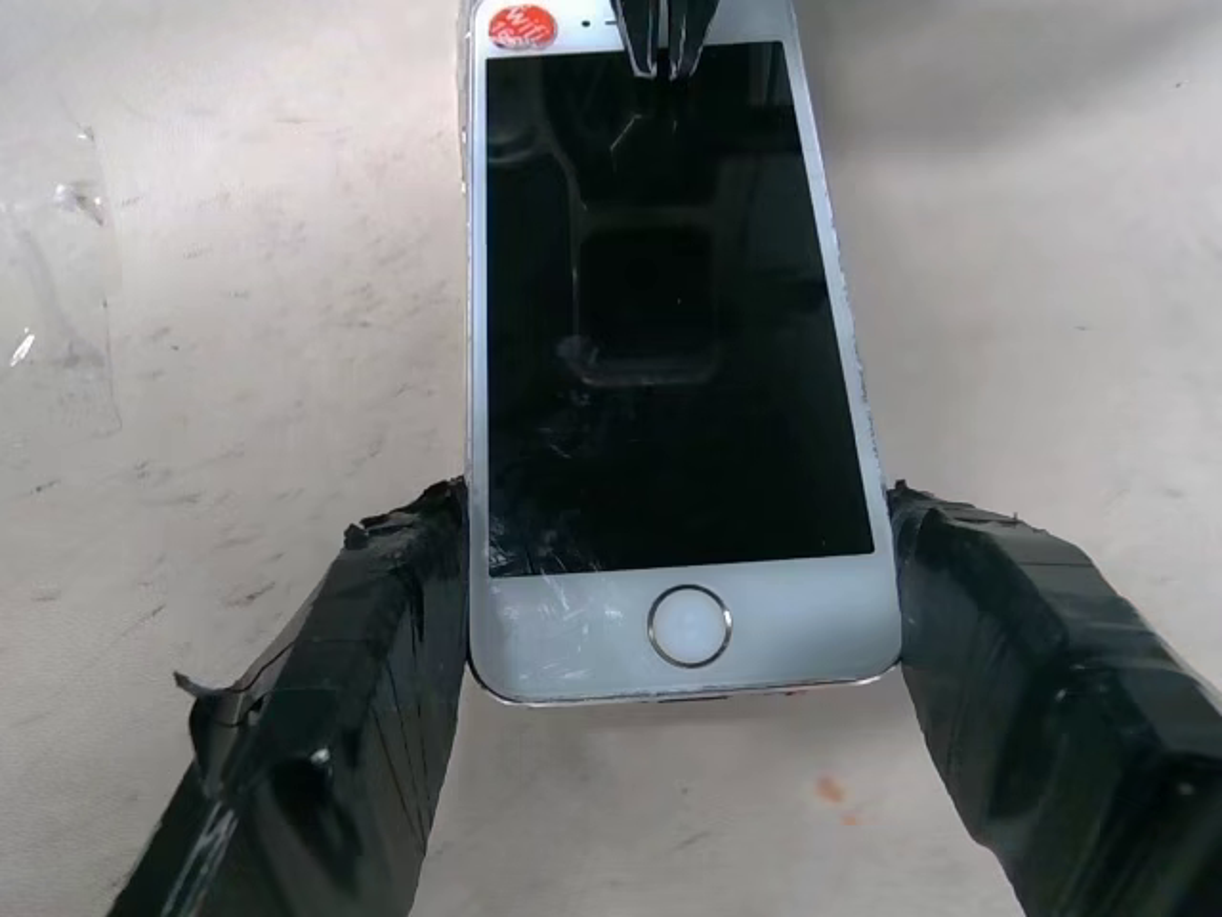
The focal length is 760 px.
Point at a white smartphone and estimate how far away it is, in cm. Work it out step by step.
Location: (680, 530)
Edges: (471, 352), (854, 348)
Size in the image = sqrt((854 - 471)**2 + (352 - 348)**2) = 383 px
Physical size ~ 5.3 cm
Depth = focal length * physical size / size in the image = 760 * 5.3 / 383 = 10.5 cm
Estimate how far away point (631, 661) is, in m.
0.091
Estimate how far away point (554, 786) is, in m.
0.109
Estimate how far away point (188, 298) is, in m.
0.129
